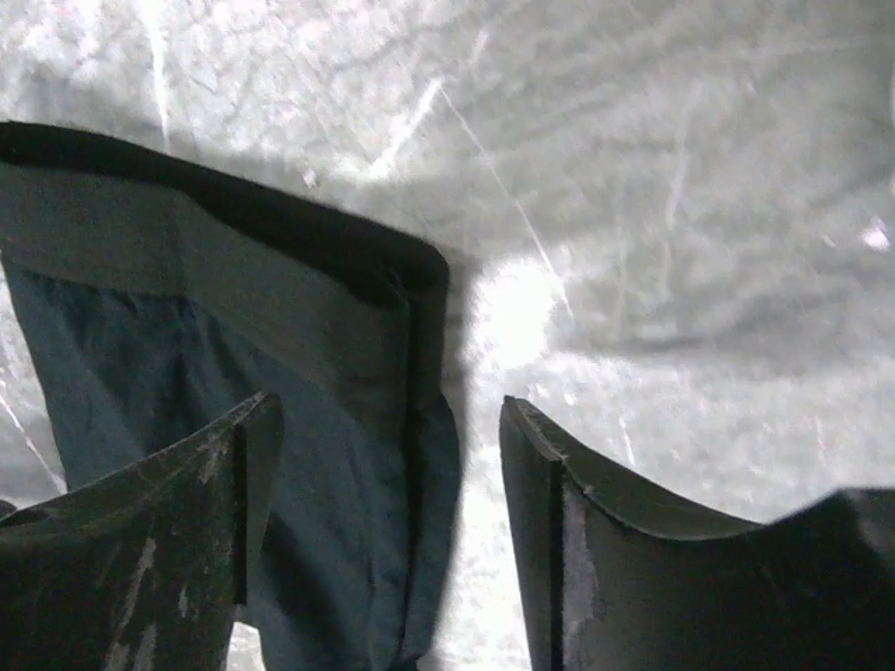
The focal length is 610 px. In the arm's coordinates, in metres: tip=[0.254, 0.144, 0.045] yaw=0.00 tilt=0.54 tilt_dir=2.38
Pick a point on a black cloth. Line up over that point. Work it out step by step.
Black cloth: at (209, 292)
Spot straight below the gripper: (438, 350)
Gap right in the picture ≈ -0.072 m
Gap up in the picture ≈ 0.008 m
Picture right, in the arm's axes = (cos(yaw), sin(yaw)) = (cos(0.00), sin(0.00)) = (1.000, 0.000)
Picture up, in the arm's axes = (-sin(yaw), cos(yaw)) = (0.000, 1.000)
Move = gap right × picture right + gap up × picture up = -0.072 × (1.000, 0.000) + 0.008 × (0.000, 1.000) = (-0.072, 0.008) m
Goal = tip + move = (0.254, 0.144) + (-0.072, 0.008) = (0.182, 0.152) m
Distance to move = √((-0.072)² + 0.008²) = 0.072 m
Lined up to begin with (within 0.02 m)? 0.072 ≥ 0.02, so no
